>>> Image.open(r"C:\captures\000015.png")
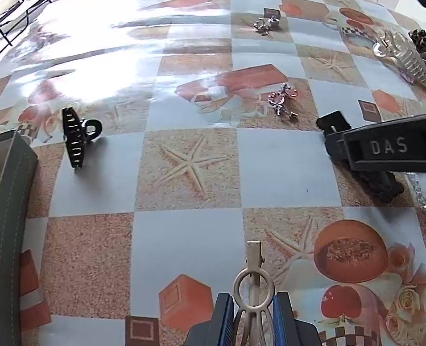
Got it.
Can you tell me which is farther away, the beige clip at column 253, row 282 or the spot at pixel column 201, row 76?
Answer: The spot at pixel column 201, row 76.
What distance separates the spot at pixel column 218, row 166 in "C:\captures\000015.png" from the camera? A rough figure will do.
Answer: Roughly 0.18 m.
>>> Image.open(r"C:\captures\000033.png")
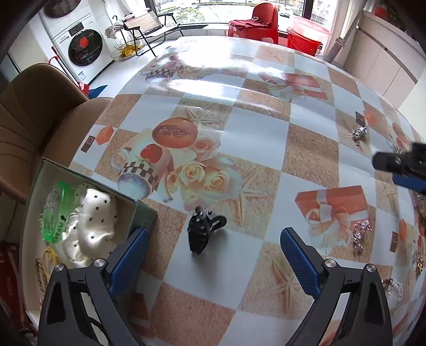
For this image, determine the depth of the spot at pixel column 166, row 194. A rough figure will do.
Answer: Roughly 0.14 m.
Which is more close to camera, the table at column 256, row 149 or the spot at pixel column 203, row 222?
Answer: The spot at pixel column 203, row 222.
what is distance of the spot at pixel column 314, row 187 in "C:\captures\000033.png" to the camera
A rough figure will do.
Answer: Roughly 0.13 m.
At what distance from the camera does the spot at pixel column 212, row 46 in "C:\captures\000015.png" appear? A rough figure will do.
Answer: Roughly 0.26 m.
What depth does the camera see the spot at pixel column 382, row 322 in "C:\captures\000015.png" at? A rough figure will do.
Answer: Roughly 0.12 m.
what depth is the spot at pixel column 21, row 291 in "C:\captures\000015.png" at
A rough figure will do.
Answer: Roughly 0.14 m.
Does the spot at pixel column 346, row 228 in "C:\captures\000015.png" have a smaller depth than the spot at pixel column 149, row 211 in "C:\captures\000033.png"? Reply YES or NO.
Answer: NO.
